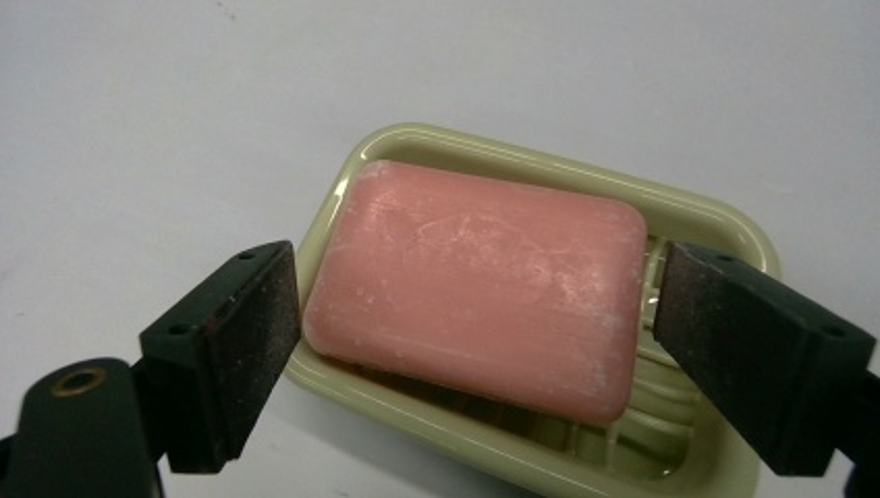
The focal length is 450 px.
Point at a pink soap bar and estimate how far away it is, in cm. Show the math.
Pixel: (478, 289)
Edge pixels: (328, 243), (638, 321)
Size in pixels = sqrt((638 - 328)**2 + (321 - 243)**2) = 320 px
Actual size ~ 7.5 cm
Depth = focal length * actual size / size in pixels = 450 * 7.5 / 320 = 10.5 cm
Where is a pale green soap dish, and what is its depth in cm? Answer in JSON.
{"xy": [671, 451], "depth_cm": 11.4}
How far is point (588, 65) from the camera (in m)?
0.183
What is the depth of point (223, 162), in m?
0.182
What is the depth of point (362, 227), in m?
0.112
